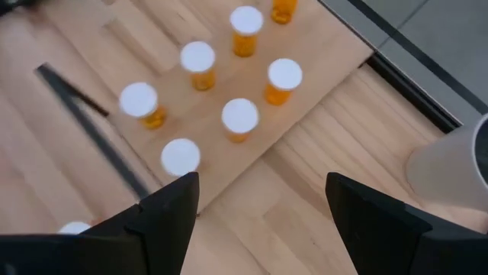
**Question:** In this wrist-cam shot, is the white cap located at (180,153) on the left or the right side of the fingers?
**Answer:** Left

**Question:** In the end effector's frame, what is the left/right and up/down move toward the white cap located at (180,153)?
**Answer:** Left: 84 mm, then down: 64 mm

